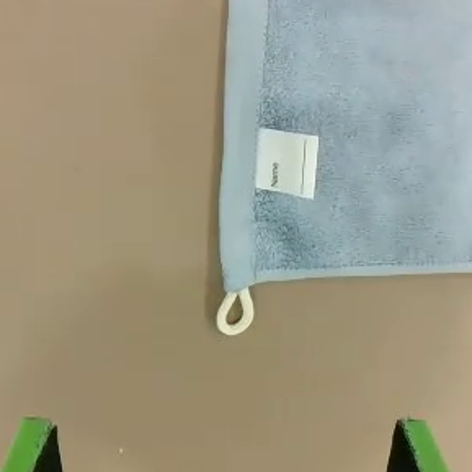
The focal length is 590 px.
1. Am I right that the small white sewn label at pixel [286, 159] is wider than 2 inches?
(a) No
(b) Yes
(a) No
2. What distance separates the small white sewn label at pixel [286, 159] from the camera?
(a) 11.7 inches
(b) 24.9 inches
(a) 11.7 inches
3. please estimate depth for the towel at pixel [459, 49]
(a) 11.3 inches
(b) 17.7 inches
(a) 11.3 inches
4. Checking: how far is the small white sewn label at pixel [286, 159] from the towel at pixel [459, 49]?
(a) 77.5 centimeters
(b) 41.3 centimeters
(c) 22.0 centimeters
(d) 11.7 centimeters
(d) 11.7 centimeters
